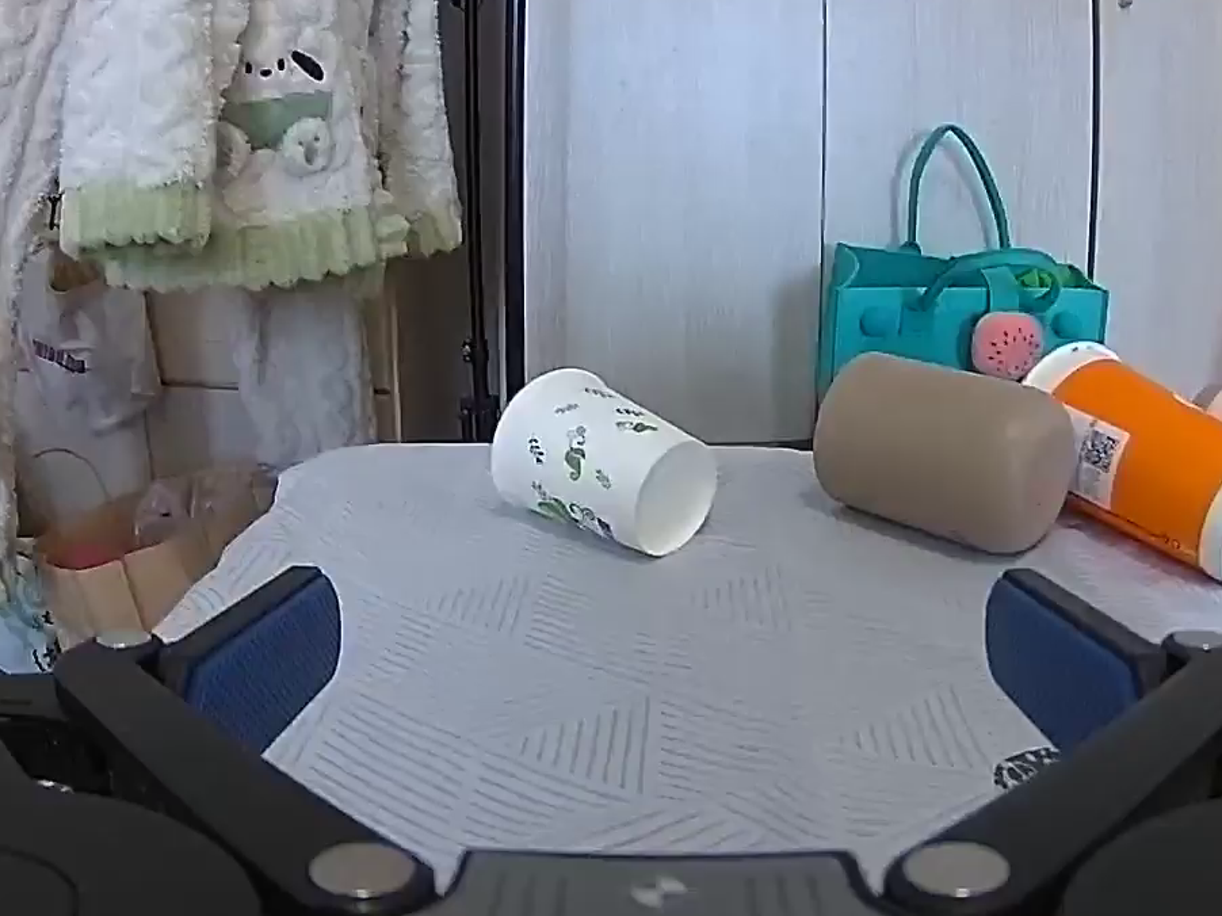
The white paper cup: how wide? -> 2.3in
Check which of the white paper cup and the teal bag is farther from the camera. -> The teal bag
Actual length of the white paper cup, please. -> 3.8in
